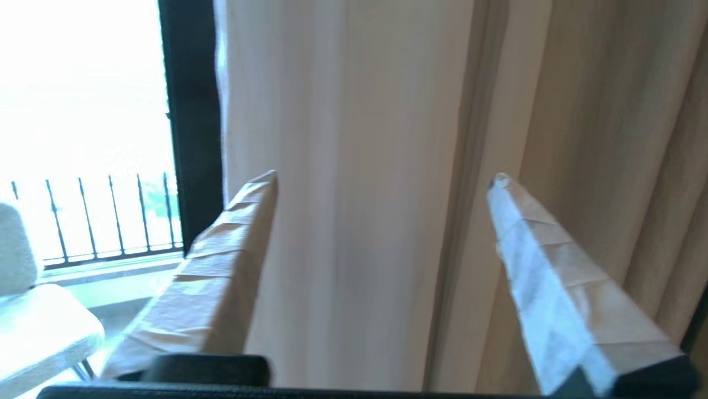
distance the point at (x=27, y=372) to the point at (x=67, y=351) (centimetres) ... 9.5
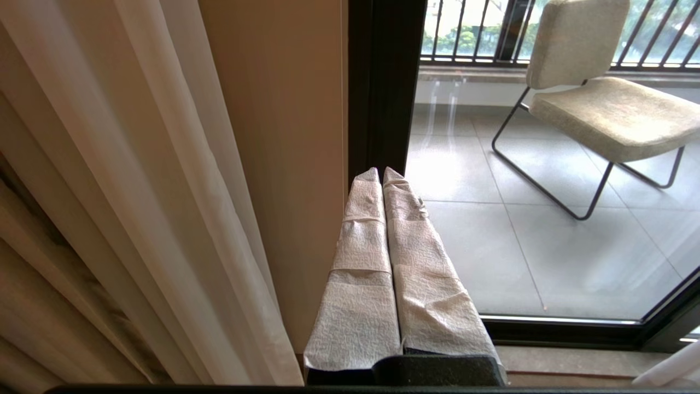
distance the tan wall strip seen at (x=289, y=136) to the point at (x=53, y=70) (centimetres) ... 29.1
